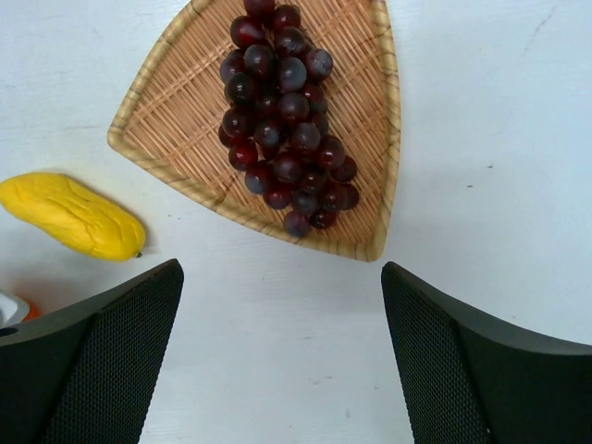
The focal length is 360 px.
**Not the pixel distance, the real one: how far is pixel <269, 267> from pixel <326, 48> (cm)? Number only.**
19.4

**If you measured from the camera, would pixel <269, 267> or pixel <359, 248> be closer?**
pixel <359, 248>

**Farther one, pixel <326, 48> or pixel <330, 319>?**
pixel <330, 319>

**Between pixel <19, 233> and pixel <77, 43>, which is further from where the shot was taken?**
pixel <19, 233>

